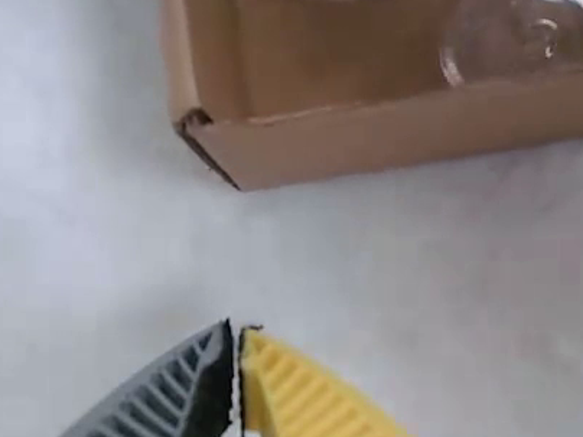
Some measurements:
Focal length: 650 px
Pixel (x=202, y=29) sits 11.9 centimeters from the camera.
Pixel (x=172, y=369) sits 11.7 centimeters from the camera.
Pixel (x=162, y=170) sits 15.9 centimeters from the camera.
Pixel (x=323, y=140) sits 12.1 centimeters from the camera.
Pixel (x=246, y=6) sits 16.2 centimeters from the camera.
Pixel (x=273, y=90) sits 15.8 centimeters from the camera.
